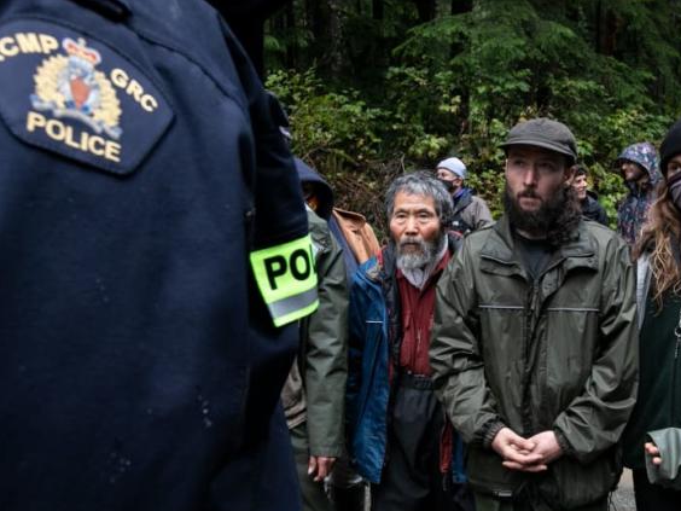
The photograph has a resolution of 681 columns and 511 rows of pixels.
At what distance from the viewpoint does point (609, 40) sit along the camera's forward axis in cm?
1212

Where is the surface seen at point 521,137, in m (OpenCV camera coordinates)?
(0.80, -0.52, 3.20)

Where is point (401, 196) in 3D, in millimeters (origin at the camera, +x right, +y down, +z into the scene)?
(320, -304, 3777)

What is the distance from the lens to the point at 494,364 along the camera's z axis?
2.97 metres

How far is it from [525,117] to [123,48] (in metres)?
9.79

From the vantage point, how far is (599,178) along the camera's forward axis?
10.5 m

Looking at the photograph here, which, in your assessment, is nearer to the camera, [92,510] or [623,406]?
[92,510]

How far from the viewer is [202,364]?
2.37 feet

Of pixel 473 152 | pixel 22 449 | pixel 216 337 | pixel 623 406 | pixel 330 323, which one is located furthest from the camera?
pixel 473 152

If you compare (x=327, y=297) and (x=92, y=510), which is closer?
(x=92, y=510)

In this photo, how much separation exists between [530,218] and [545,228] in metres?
0.08

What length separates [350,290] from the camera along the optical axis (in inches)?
146

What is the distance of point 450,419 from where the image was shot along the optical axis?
2992 millimetres

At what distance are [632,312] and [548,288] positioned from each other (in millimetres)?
350

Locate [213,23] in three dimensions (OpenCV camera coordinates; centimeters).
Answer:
(-15, -28, 93)

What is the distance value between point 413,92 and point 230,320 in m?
10.3

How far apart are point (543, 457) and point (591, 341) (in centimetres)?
51

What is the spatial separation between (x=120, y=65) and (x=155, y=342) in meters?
0.28

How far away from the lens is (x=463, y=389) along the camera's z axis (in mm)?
2970

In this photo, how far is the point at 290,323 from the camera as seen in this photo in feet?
3.42

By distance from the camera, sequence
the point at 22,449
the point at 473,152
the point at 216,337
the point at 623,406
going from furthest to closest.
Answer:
1. the point at 473,152
2. the point at 623,406
3. the point at 216,337
4. the point at 22,449

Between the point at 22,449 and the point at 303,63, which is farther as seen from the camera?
the point at 303,63

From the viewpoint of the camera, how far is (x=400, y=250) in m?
3.67
